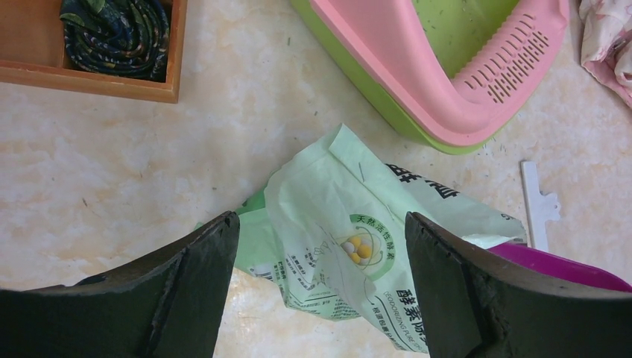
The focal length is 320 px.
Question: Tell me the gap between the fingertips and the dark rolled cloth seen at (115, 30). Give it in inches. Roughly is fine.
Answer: 10

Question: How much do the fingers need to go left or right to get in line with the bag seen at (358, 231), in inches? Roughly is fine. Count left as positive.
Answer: -1

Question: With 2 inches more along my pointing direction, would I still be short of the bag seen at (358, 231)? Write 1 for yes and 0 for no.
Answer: 0

